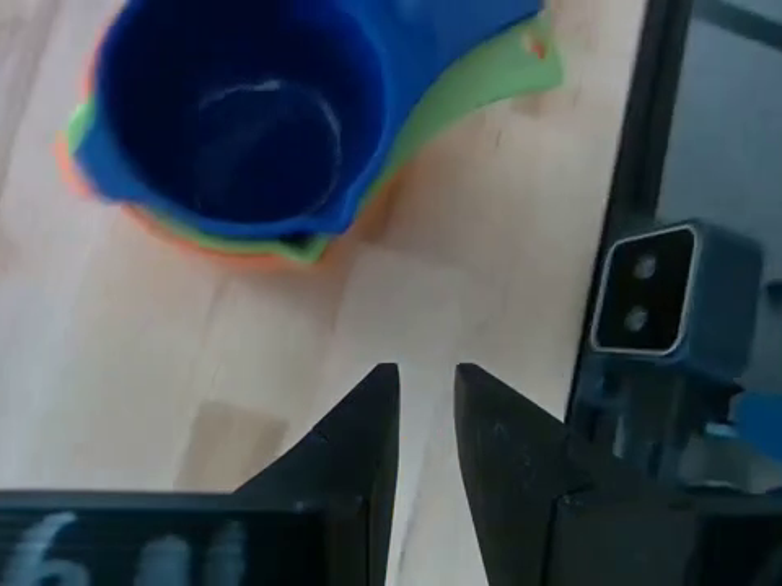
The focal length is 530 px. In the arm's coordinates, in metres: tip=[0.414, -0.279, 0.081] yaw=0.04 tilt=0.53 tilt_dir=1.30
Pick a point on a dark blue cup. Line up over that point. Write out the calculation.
Dark blue cup: pixel (241, 113)
Going straight down, the gripper lands at: (372, 384)
Offset right in the image ≈ -0.047 m
Offset up in the image ≈ 0.090 m
Image right, in the arm's axes = (cos(yaw), sin(yaw)) = (cos(0.04), sin(0.04)) = (0.999, 0.040)
Image up, in the arm's axes = (-sin(yaw), cos(yaw)) = (-0.040, 0.999)
Move = offset right * image right + offset up * image up = -0.047 * (0.999, 0.040) + 0.090 * (-0.040, 0.999) = (-0.051, 0.088) m
Target = tip + move = (0.414, -0.279) + (-0.051, 0.088) = (0.363, -0.191) m
Distance to move = sqrt((-0.051)^2 + 0.088^2) = 0.102 m
Lined up before the move (within 0.02 m)? 0.102 >= 0.02, so no
